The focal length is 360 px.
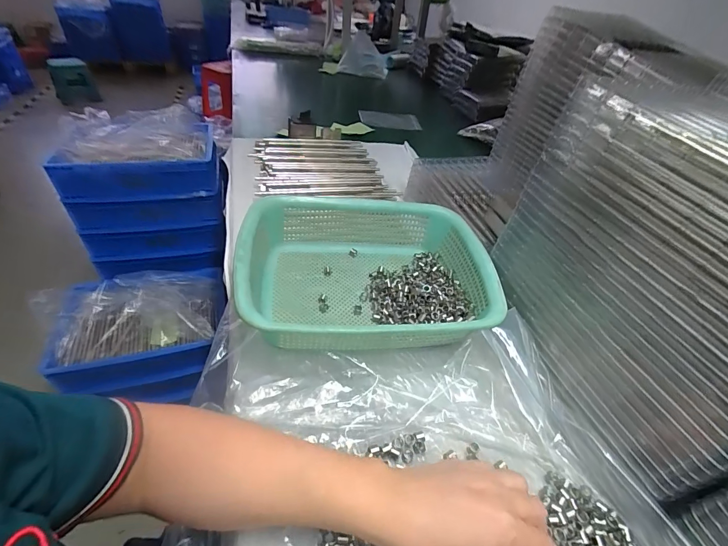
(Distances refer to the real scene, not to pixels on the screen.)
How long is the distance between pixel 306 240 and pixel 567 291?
33.6 cm

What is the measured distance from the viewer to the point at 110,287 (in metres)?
1.00

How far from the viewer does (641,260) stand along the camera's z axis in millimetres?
285

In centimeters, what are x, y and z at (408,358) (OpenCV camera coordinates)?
(5.2, 9.9, 42.0)

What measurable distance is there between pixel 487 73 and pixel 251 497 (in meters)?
1.30

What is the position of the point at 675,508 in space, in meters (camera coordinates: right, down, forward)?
(0.246, 0.186, 0.285)

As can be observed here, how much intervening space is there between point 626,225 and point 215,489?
374mm

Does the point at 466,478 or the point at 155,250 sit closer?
the point at 466,478

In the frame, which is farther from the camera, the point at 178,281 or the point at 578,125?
the point at 178,281

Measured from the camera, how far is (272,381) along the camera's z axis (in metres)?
0.36

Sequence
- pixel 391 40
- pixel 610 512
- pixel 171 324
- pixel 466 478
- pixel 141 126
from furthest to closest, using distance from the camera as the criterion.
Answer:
1. pixel 391 40
2. pixel 141 126
3. pixel 171 324
4. pixel 610 512
5. pixel 466 478

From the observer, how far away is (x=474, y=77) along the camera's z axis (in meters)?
1.17

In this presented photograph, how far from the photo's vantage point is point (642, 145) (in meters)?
0.28

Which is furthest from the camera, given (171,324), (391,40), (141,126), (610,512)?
(391,40)

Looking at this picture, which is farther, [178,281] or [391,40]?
[391,40]

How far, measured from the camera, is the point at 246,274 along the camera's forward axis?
1.249 ft

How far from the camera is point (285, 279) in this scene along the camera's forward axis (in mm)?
480

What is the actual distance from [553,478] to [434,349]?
168 millimetres

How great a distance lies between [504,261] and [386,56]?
1.50m

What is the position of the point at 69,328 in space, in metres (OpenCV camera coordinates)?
(-0.730, 0.137, 0.893)

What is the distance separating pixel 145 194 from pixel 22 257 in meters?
1.39

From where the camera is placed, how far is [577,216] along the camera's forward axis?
1.101ft

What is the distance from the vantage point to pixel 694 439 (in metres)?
0.27
